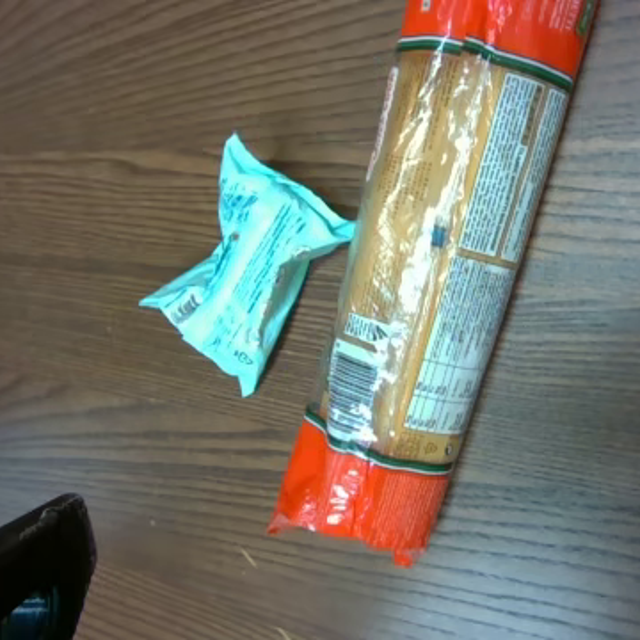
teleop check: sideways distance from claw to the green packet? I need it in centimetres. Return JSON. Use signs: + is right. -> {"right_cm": -8}
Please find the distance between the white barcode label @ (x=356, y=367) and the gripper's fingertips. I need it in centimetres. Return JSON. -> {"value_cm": 17}
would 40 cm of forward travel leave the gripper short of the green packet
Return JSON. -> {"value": false}
